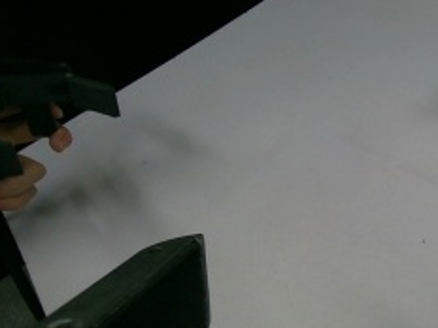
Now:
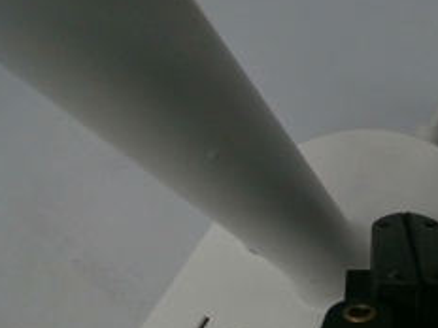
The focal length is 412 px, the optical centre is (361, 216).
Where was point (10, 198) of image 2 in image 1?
[332, 132]
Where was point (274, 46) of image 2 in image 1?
out of view
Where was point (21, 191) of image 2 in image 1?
[341, 128]
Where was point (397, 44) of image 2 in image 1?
out of view
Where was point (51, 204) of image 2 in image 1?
[369, 136]
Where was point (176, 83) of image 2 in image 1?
out of view
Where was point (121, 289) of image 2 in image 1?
out of view
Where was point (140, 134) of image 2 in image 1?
out of view
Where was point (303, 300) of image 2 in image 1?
out of view
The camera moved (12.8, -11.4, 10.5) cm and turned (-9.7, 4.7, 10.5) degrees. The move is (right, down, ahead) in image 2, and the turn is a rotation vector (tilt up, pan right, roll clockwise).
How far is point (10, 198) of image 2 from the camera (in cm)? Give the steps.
Match in image 1: (332, 132)
Lens distortion: too large to triangulate
Depth ≈ 23.2 cm
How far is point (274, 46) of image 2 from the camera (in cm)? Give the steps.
Match in image 1: out of view, so can't triangulate
Depth ≈ 22.4 cm
